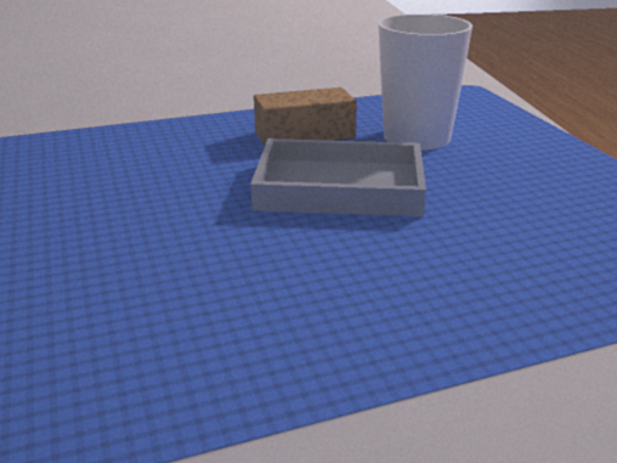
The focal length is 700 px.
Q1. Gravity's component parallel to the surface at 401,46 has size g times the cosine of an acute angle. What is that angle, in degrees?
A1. 5

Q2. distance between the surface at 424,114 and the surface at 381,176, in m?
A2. 0.067

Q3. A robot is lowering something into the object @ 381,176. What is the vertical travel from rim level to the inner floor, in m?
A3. 0.013

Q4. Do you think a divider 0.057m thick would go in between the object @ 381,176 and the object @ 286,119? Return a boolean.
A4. False

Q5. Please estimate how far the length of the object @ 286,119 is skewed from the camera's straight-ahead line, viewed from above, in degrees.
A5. 74

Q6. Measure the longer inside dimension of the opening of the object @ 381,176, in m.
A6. 0.093

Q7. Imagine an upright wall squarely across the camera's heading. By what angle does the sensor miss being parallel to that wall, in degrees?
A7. 29

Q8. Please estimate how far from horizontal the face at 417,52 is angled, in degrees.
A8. 85

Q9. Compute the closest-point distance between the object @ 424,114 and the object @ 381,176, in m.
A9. 0.029

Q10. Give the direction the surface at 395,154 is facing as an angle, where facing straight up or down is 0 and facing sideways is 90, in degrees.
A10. 90

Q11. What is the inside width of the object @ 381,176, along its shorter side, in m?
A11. 0.064

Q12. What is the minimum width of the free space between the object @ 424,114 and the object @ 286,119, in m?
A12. 0.018

